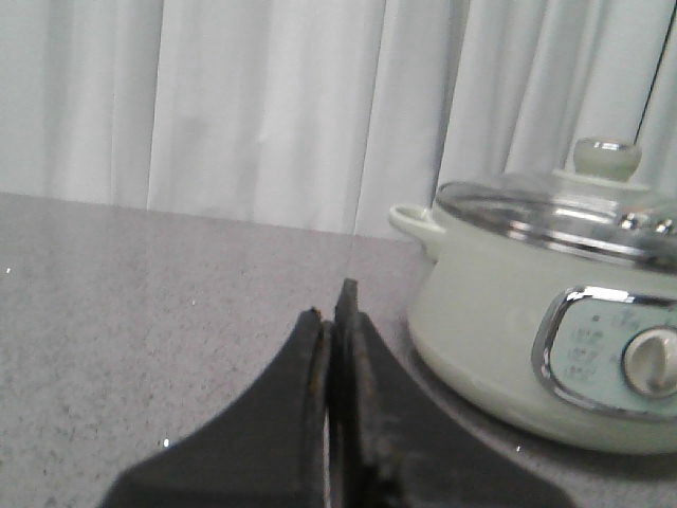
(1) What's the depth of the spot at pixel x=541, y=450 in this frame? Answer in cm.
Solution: 34.2 centimeters
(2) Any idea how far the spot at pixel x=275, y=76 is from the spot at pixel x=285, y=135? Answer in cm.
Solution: 8.4 centimeters
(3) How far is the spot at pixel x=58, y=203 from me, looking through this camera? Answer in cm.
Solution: 76.9 centimeters
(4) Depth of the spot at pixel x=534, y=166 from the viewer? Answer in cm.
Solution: 79.2 centimeters
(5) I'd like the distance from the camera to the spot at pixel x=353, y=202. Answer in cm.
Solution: 79.5 centimeters
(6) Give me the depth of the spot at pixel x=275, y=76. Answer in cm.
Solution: 73.8 centimeters
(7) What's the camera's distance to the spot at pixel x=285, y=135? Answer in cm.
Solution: 76.2 centimeters
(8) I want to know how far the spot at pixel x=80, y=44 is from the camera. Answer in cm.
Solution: 70.9 centimeters
